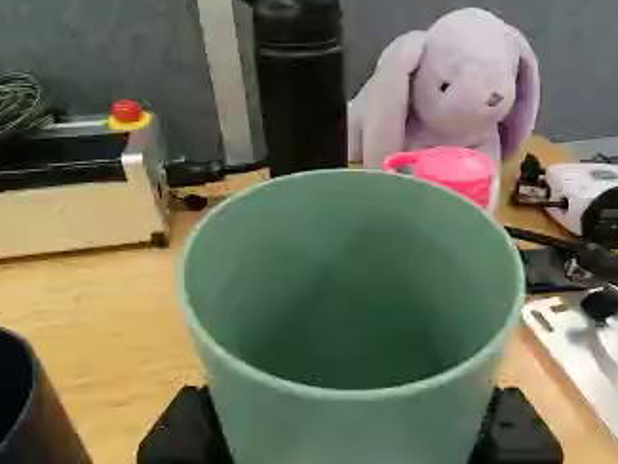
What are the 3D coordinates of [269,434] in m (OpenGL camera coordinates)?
(-0.008, -0.038, -0.083)

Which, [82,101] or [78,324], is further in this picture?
[82,101]

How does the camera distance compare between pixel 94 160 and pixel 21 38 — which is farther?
pixel 21 38

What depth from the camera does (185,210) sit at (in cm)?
56.9

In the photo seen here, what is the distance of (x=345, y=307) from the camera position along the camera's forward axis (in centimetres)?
14.6

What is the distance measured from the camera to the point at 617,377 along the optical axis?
32.3 centimetres

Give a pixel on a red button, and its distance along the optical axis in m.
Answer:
(124,111), 0.504 m

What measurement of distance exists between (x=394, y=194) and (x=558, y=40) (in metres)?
0.752

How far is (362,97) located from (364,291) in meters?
0.510

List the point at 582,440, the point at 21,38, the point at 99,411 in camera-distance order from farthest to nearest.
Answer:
1. the point at 21,38
2. the point at 99,411
3. the point at 582,440

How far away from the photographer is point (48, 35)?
1.914 feet

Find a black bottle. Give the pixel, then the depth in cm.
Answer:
(301, 86), 36.0 cm

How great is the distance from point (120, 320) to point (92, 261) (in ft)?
0.343

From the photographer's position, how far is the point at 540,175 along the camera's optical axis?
0.553m

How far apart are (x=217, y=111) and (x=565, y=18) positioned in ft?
1.776

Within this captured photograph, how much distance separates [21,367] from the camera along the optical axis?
0.608 ft

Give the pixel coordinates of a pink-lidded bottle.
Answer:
[447,170]

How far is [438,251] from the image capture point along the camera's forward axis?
0.397ft

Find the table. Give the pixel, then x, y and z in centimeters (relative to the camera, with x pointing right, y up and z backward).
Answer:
(116, 333), at (-16.7, -9.1, -40.7)

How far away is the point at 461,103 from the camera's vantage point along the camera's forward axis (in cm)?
46.1

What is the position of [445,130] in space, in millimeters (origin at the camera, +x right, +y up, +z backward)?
(149, 109, -494)

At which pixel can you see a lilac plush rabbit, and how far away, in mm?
(464,86), 454 mm
